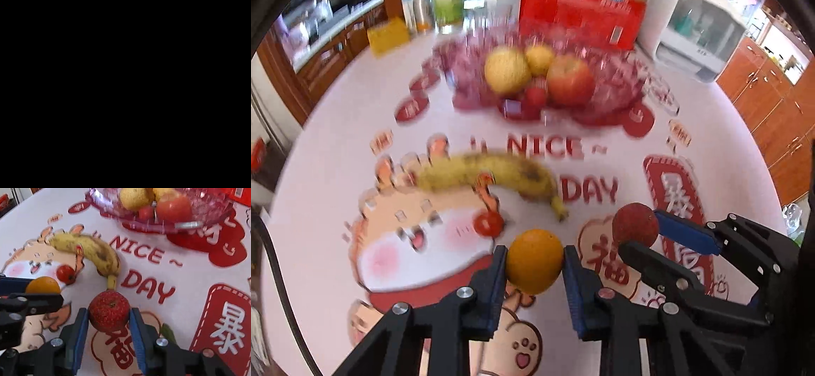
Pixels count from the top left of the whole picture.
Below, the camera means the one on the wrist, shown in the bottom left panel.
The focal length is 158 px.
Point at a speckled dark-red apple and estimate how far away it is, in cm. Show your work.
Position in the image: (109, 311)
Edge pixels: (99, 331), (118, 292)
Span in the image = sqrt((118 - 99)^2 + (331 - 292)^2) = 43 px
Actual span ≈ 3.3 cm
Depth = focal length * actual span / span in the image = 158 * 3.3 / 43 = 12.1 cm
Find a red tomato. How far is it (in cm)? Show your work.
Position in the image: (66, 274)
Edge pixels: (57, 268), (75, 280)
Span in the image = sqrt((75 - 57)^2 + (280 - 268)^2) = 22 px
Actual span ≈ 3.1 cm
Depth = focal length * actual span / span in the image = 158 * 3.1 / 22 = 22.3 cm
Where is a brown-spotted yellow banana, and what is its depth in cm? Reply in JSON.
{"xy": [91, 252], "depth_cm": 21.3}
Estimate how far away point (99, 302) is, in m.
0.116
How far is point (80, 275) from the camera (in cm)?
22.7
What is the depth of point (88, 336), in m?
0.170
